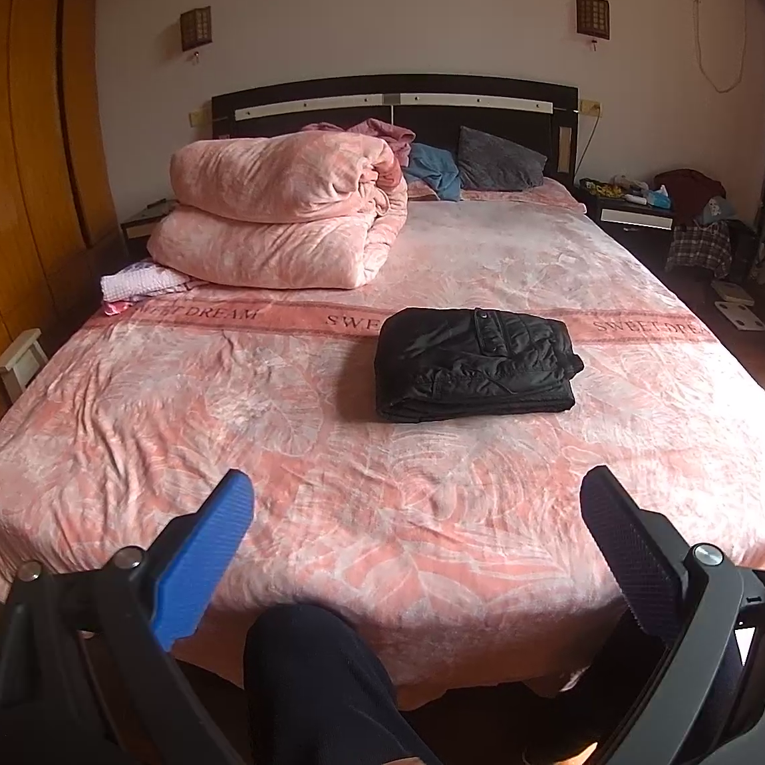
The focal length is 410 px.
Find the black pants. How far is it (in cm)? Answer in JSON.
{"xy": [475, 363], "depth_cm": 60.9}
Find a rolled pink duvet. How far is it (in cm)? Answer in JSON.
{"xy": [285, 210], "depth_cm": 89.8}
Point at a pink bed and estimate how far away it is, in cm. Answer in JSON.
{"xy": [258, 433], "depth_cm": 59.0}
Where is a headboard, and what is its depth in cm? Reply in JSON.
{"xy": [398, 100], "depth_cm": 177.1}
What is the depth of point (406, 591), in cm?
38.9
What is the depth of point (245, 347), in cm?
77.7
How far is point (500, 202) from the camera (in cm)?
166.4
